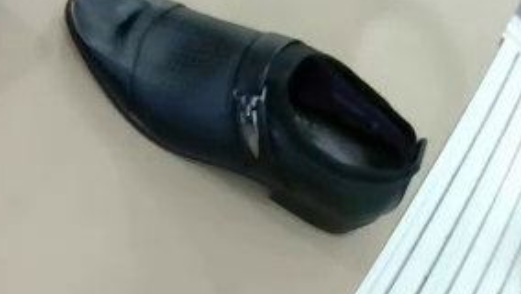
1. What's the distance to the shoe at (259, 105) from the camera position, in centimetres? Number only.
41.5
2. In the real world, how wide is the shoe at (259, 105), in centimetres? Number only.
9.8
